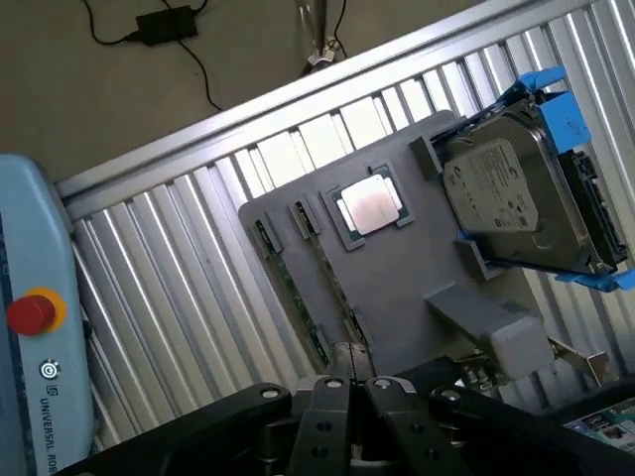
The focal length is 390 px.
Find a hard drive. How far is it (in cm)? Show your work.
Pixel: (516, 198)
Opposite edges: (487, 117), (564, 270)
Size in pixels = sqrt((564 - 487)^2 + (270 - 117)^2) = 171 px
Actual size ≈ 10.0 cm
Distance = focal length * actual size / size in pixels = 390 * 10.0 / 171 = 22.8 cm
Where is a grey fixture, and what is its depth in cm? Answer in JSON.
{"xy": [408, 288], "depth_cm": 34.4}
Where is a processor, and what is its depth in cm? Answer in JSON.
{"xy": [373, 208], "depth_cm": 32.7}
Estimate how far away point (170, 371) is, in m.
0.357
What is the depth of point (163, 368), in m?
0.357
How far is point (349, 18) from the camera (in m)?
1.160
